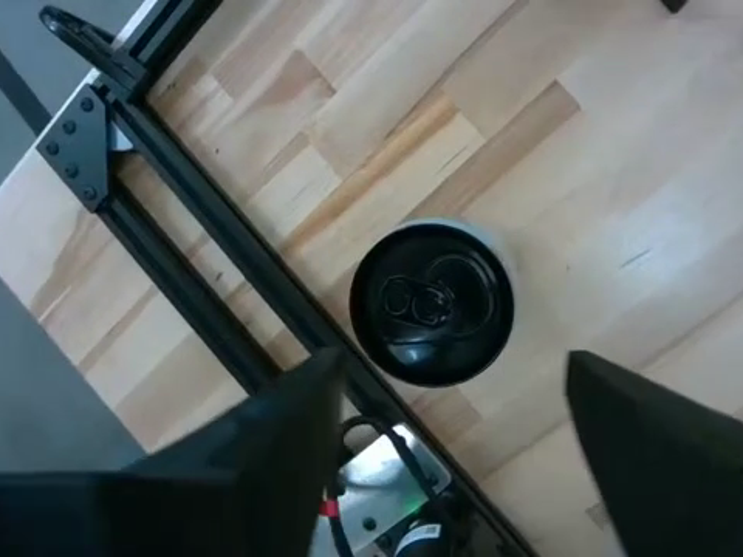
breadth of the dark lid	54mm
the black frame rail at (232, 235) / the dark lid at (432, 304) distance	207mm
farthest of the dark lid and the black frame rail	The black frame rail
